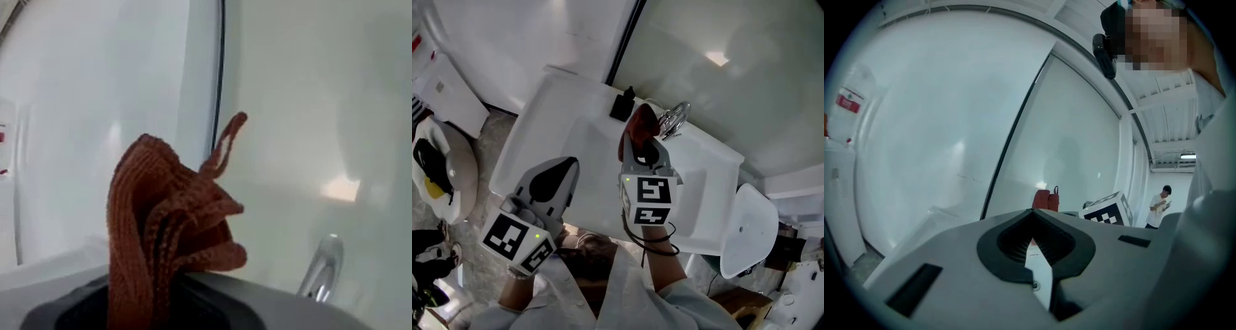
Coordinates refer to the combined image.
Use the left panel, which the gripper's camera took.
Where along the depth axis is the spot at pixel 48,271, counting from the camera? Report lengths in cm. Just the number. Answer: 28.6
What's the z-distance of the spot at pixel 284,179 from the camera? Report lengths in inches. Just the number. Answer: 17.6
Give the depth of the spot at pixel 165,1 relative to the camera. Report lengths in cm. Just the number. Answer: 38.9
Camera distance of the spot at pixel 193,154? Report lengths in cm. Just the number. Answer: 45.2
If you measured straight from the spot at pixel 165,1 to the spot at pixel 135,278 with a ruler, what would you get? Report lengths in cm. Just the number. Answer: 56.9
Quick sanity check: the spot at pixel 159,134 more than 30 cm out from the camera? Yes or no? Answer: yes
